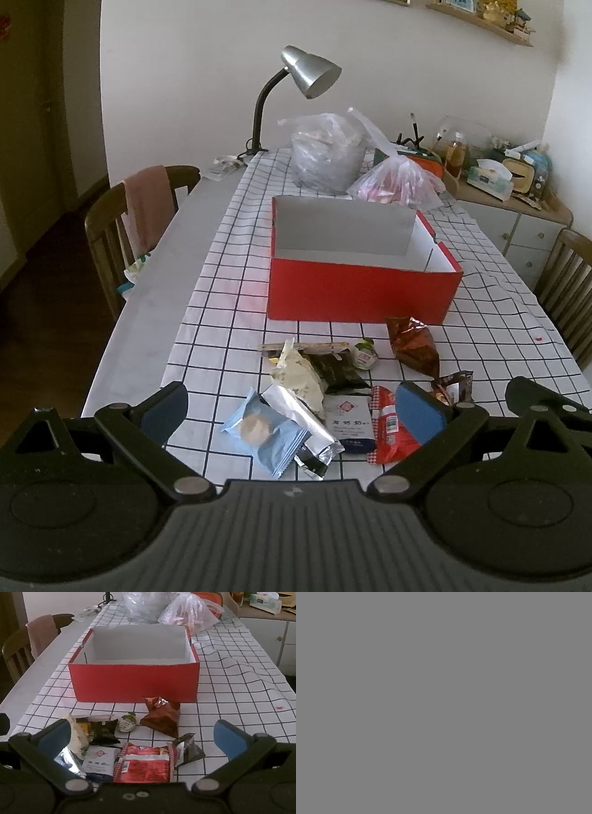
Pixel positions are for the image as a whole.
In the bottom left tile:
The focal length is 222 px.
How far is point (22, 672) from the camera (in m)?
0.94
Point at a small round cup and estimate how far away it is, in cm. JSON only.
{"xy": [128, 721], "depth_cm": 43.5}
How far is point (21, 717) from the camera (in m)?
0.47
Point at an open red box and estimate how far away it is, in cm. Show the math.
Location: (134, 680)
Opposite edges: (68, 663), (199, 663)
Size in the image = 199 − 68 = 131 px
True size ≈ 27.3 cm
Distance from the camera = focal length × true size / size in the image = 222 × 27.3 / 131 = 46.3 cm
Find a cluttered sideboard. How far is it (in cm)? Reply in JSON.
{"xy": [262, 633], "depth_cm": 98.6}
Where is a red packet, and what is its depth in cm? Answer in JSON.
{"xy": [145, 764], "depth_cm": 32.7}
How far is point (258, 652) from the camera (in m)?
0.69
